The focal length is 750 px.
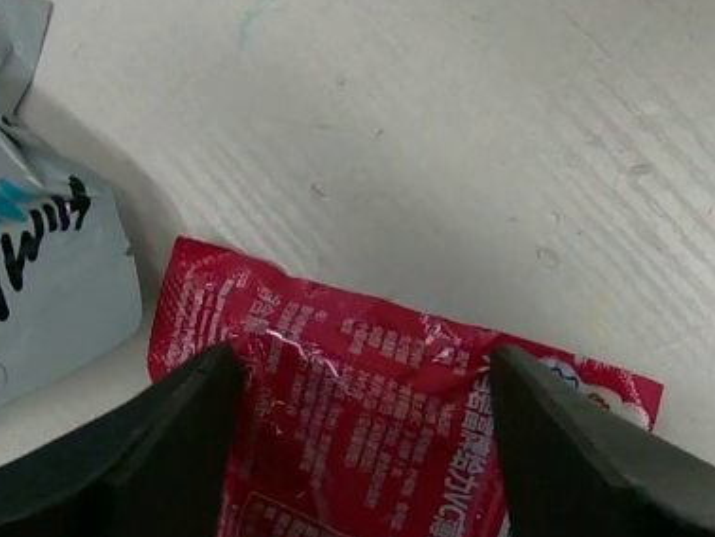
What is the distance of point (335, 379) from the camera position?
0.137 meters

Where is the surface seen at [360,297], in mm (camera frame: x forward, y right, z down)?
(147, 1, 6)

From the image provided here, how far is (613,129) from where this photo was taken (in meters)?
0.145

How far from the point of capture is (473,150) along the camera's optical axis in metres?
0.150

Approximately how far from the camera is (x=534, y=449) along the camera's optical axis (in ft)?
0.366

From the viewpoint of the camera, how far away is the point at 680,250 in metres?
0.143

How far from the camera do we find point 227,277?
0.148 meters

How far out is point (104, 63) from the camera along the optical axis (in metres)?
0.168

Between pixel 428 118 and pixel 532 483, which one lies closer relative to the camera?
pixel 532 483

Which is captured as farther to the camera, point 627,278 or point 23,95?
point 23,95

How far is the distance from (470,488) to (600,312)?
0.142ft

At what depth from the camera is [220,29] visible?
0.162 meters

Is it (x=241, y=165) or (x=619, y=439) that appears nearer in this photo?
(x=619, y=439)

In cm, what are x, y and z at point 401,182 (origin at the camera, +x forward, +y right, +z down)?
(15.3, 0.9, -1.8)

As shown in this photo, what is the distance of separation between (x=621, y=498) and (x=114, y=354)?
12.3 cm

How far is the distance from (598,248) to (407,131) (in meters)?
0.045

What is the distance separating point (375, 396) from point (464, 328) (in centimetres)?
2.3

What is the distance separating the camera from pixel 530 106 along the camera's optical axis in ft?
0.486

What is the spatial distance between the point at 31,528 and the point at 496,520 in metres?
0.090

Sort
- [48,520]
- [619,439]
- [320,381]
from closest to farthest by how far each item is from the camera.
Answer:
1. [48,520]
2. [619,439]
3. [320,381]

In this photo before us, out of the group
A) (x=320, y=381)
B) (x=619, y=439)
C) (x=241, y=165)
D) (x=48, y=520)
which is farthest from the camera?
(x=241, y=165)

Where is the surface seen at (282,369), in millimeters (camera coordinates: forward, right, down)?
(139, -14, 19)
